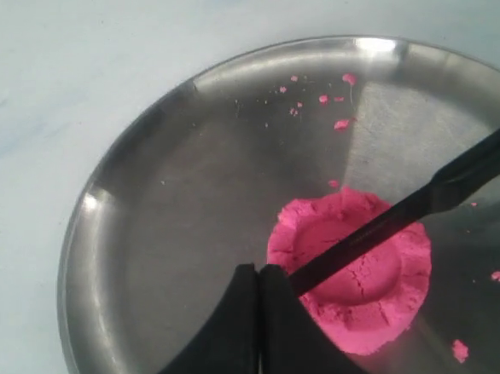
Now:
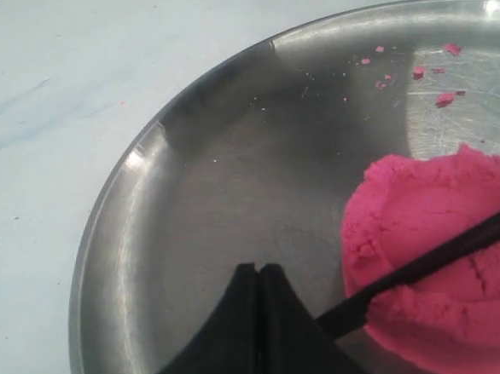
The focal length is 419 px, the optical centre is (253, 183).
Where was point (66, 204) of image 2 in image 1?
[43, 220]
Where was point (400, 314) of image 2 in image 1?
hidden
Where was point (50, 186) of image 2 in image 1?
[27, 204]
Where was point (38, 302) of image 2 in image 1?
[30, 306]
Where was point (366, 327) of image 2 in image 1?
hidden
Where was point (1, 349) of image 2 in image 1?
[3, 345]
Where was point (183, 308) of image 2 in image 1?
[148, 308]
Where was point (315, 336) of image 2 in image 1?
on the gripper
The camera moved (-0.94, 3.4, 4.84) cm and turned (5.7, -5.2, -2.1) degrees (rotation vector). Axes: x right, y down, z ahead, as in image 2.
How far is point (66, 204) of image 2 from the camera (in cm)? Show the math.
Match in image 1: (43, 220)
Lens distortion: small
Corrected for the turn = (43, 220) rotated by (-5.7, 5.2, 2.1) degrees = (84, 253)
Parallax in y = 253 - 204 = 49 px
Pixels from centre = 253 - 183 = 70 px
Depth = (focal length × move down - pixels from centre × move ahead) / parallax = (419 × 3.4 - 70 × 4.84) / 49 = (1424.6 - 338.8) / 49 = 1085.8 / 49 = 22.2 cm
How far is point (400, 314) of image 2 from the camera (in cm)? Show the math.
Match in image 1: hidden, so can't triangulate
Depth by eye ≈ 11.9 cm
